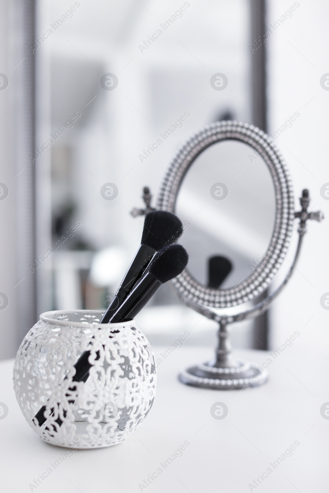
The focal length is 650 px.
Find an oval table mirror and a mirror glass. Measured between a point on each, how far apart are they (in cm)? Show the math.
Oval table mirror: pixel (231, 235), depth ≈ 65.2 cm
Mirror glass: pixel (226, 212), depth ≈ 65.4 cm
Gap in the image plane ≈ 2.4 cm
Depth gap = 65.4 - 65.2 = 0.2 cm
Total distance = √(gap in the image plane² + depth gap²) = √(2.4² + 0.2²) = 2.4 cm
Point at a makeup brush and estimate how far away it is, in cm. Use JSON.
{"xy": [134, 304], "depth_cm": 47.1}
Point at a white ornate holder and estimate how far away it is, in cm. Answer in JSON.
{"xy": [102, 388], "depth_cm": 44.0}
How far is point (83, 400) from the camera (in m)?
0.438
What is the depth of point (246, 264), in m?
0.624
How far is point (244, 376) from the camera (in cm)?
60.0
